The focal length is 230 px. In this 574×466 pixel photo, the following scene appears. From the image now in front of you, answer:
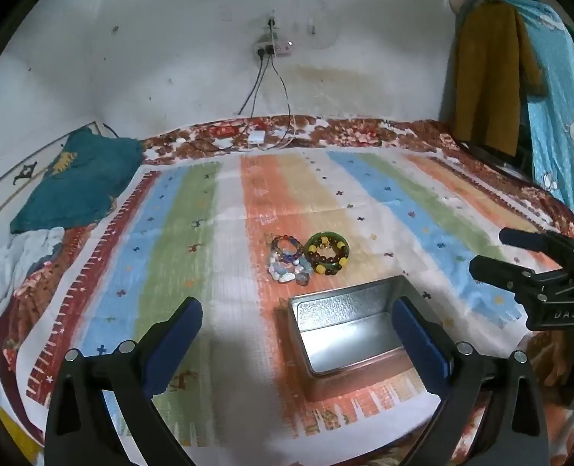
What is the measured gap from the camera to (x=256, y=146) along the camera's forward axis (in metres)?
0.885

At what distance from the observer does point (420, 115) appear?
1135mm

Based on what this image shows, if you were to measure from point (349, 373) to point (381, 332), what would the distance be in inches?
4.43

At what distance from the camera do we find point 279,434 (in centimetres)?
15.8

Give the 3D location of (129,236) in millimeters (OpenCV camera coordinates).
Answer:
(-345, 8, 423)

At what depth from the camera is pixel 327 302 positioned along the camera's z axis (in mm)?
242

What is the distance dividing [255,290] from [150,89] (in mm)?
1146

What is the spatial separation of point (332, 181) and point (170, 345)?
602 mm

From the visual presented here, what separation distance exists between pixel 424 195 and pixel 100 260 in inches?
32.02

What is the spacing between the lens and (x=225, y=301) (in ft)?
0.984

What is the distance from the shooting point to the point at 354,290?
9.58 inches

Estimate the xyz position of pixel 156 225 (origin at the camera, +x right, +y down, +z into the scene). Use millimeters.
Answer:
(-290, -18, 458)

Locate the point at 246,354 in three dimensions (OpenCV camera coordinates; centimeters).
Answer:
(-4.7, 13.8, 23.7)

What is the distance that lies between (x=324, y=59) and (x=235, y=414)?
4.270 ft

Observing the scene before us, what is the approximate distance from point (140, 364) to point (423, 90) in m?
1.601

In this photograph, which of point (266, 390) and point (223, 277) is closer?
point (266, 390)

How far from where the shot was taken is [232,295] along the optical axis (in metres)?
0.309

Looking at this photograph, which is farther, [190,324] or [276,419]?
[276,419]

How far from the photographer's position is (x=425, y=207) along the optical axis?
51.4 centimetres

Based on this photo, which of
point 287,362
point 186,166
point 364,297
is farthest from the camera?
point 186,166

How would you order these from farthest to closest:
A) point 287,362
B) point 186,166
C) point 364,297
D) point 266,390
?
point 186,166, point 364,297, point 287,362, point 266,390

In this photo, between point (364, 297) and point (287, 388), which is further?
point (364, 297)

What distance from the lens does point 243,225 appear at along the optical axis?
0.455 m
